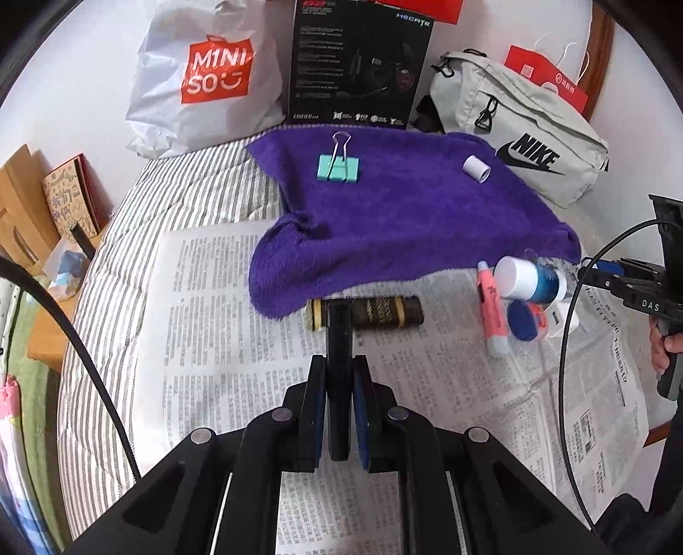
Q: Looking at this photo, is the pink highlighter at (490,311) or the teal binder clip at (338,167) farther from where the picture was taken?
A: The teal binder clip
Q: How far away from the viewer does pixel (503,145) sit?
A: 31.8 centimetres
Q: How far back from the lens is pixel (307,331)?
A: 16.9 centimetres
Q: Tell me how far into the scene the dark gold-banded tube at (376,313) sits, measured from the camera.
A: 17.2 centimetres
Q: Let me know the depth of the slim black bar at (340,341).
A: 11.1 centimetres
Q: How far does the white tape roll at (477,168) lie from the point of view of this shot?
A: 29.5 centimetres
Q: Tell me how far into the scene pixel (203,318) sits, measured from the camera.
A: 16.3 centimetres
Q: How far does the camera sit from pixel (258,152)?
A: 24.2 centimetres
